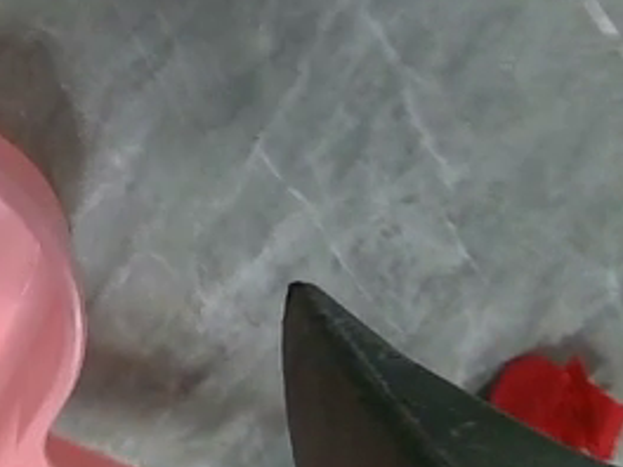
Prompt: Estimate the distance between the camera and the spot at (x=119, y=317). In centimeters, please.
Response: Maybe 20.3 cm.

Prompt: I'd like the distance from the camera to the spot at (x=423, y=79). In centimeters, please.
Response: It's roughly 18.9 cm from the lens.

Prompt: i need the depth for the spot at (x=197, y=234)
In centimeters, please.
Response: 19.6 cm, roughly.

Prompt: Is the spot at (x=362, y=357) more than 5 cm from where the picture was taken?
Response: Yes

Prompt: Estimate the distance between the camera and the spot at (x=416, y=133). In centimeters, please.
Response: It's 19.6 cm away.

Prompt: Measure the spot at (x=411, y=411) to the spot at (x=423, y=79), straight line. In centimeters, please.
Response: Estimated: 10.7 cm.

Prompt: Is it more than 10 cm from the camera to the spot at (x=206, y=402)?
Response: Yes

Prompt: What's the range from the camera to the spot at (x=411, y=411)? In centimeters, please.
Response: I'd say 9.5 cm.

